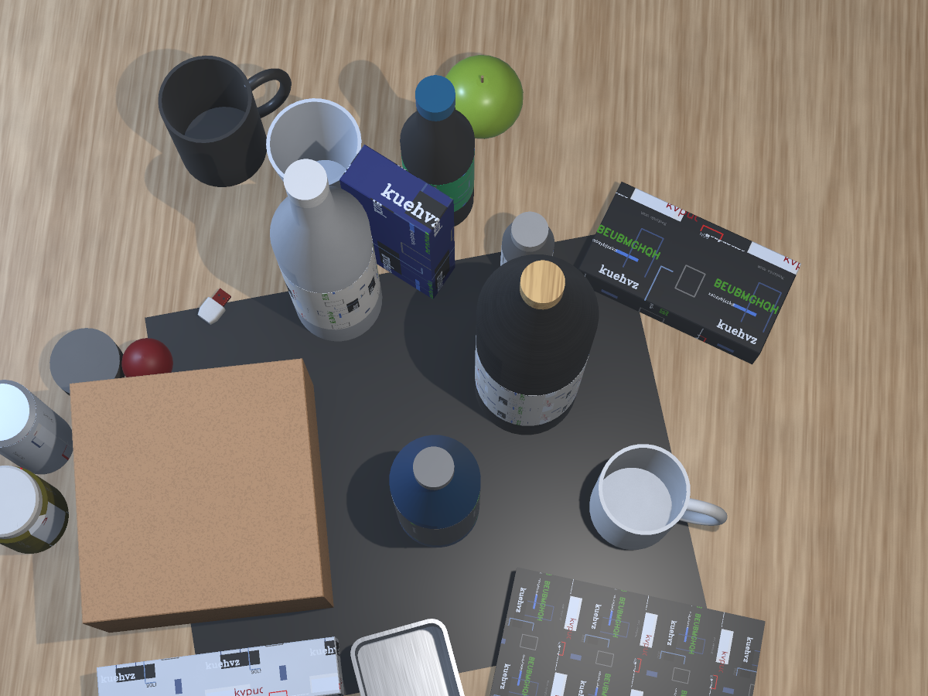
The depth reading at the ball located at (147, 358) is 1.34 metres.
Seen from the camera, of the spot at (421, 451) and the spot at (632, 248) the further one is the spot at (632, 248).
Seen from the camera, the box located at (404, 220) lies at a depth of 1.23 metres.
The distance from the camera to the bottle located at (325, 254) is 1.19 metres.
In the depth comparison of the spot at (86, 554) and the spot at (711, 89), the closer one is the spot at (86, 554).
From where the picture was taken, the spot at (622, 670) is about 1.30 metres away.
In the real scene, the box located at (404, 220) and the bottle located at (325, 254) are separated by 0.08 metres, point to point.
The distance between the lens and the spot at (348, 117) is 1.33 metres.
